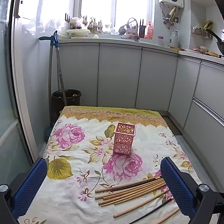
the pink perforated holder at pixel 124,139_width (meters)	0.069
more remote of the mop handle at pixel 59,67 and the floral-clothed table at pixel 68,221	mop handle
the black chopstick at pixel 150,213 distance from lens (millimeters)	313
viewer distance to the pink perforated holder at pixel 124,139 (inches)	19.7
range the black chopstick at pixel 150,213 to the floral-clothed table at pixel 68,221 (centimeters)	22.2
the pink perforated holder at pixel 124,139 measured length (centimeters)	12.6
